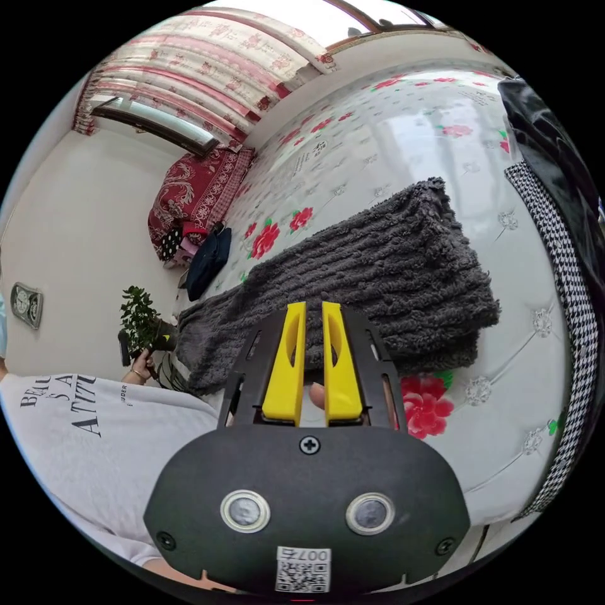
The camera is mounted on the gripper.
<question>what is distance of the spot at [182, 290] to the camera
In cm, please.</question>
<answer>roughly 136.5 cm</answer>
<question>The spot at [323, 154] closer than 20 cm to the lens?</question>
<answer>no</answer>
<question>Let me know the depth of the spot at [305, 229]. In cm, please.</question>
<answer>roughly 42.7 cm</answer>
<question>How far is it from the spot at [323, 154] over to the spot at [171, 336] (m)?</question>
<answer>roughly 1.332 m</answer>
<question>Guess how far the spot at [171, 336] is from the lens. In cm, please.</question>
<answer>roughly 100.3 cm</answer>
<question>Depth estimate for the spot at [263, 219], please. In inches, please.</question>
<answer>roughly 25.1 in</answer>
